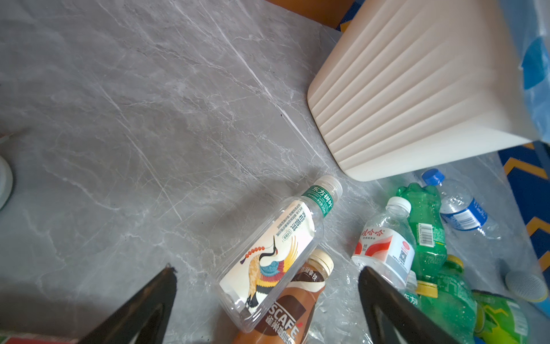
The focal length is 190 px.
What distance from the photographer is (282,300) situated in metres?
0.207

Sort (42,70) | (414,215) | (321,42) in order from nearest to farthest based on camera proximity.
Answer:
(42,70), (414,215), (321,42)

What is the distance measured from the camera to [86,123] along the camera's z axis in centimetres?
22.5

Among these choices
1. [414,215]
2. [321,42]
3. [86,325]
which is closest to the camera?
[86,325]

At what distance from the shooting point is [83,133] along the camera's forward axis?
0.221 m

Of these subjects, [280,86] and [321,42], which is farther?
[321,42]

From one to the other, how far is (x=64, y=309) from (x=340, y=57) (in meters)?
0.395

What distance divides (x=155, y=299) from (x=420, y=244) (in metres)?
0.355

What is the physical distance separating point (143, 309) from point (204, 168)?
0.197m

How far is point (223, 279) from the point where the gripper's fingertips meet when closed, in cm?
9.9

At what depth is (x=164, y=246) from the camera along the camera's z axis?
219 millimetres

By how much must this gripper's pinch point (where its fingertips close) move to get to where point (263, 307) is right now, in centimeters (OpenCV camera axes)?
(-0.4, 6.4, 7.7)

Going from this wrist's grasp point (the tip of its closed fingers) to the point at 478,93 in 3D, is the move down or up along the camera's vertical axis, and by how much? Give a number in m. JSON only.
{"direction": "up", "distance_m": 0.108}

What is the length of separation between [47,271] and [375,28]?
39.9 cm

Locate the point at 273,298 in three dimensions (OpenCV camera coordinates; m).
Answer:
(0.005, 0.112, 0.179)

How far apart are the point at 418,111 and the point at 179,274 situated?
0.305 meters

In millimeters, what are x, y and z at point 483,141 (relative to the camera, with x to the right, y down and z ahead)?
(195, -23, 175)

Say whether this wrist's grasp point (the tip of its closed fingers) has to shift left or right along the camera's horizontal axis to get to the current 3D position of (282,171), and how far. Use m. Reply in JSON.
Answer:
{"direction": "right", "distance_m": 0.022}

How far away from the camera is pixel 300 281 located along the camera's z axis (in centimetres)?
22.9

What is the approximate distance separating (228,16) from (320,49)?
195 millimetres

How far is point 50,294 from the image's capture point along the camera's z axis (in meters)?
0.178

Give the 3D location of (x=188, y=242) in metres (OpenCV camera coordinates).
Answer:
(-0.094, 0.081, 0.228)

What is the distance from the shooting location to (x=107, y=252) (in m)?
0.200

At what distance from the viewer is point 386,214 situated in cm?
30.2

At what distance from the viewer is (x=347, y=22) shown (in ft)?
1.482

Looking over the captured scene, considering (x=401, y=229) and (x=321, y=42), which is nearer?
(x=401, y=229)

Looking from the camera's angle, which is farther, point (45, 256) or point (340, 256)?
point (340, 256)
